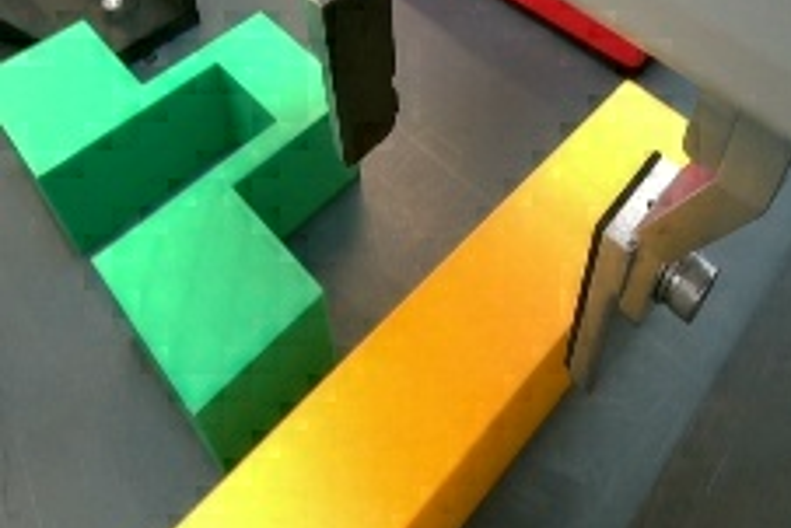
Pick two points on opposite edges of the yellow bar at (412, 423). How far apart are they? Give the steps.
Real size ~ 4.8 cm
Edges: (341, 368), (490, 484)
Size in the image = sqrt((490 - 341)**2 + (484 - 368)**2) = 189 px
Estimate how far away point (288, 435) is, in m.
0.134
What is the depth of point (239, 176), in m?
0.185
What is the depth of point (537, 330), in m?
0.149
